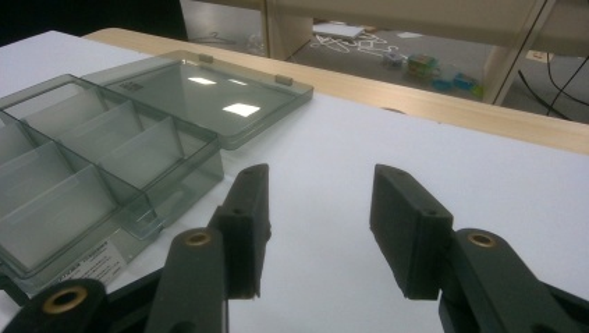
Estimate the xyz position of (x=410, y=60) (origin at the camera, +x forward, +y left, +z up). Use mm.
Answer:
(1789, -683, 626)

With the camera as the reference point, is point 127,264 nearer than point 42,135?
Yes

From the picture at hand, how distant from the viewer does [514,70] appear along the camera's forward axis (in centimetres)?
130.4

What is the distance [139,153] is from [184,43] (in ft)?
1.15

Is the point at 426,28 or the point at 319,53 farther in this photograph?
the point at 319,53

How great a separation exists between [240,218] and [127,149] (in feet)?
0.56

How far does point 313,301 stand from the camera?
169 millimetres

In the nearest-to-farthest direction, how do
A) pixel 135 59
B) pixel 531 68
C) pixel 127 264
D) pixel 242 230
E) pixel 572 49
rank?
pixel 242 230
pixel 127 264
pixel 135 59
pixel 572 49
pixel 531 68

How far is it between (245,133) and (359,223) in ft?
0.41

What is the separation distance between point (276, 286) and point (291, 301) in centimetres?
1.3

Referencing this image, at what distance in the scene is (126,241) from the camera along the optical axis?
16.8 centimetres

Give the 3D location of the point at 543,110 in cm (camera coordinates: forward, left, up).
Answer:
(146.1, -120.7, 27.0)

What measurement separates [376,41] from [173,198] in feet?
7.39

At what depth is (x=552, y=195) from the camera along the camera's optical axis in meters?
0.23

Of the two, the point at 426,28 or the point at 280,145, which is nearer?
the point at 280,145

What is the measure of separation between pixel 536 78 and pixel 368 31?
3.681 feet

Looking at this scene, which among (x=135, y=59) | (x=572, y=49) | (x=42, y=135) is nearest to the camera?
(x=42, y=135)

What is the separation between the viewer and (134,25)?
118.5 cm

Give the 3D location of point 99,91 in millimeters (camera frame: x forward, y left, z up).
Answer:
(264, 172, 66)

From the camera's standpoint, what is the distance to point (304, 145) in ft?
0.89

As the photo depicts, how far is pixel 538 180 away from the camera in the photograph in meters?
0.24

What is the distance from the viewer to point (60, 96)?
0.914ft

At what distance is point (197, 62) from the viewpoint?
1.256ft
